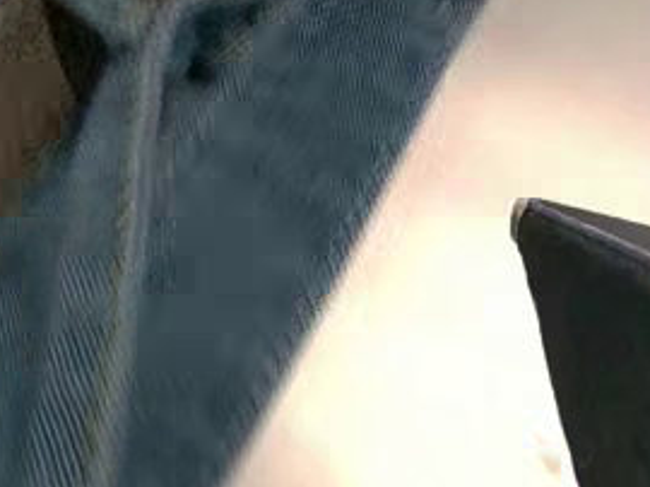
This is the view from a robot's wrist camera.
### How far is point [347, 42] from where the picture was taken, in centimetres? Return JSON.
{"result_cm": 19.5}

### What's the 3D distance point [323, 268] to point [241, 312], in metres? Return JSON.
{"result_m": 0.017}

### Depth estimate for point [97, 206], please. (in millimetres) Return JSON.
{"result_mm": 148}

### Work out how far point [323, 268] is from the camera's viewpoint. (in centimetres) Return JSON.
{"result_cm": 16.2}

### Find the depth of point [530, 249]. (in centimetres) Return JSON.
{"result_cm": 10.2}

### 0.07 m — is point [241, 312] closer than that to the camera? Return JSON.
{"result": false}

